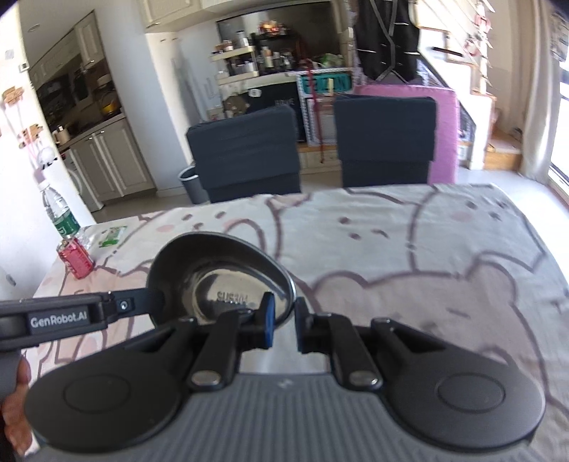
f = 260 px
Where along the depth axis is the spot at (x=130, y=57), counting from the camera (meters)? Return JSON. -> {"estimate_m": 1.411}
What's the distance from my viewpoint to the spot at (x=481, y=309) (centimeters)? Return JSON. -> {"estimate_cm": 28.6}
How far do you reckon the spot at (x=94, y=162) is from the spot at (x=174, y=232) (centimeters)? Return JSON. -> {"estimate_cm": 242.3}
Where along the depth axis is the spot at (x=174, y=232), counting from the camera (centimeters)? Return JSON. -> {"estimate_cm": 54.6}
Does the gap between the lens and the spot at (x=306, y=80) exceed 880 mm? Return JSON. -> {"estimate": true}
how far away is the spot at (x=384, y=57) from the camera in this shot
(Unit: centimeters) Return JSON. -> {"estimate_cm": 135.3}
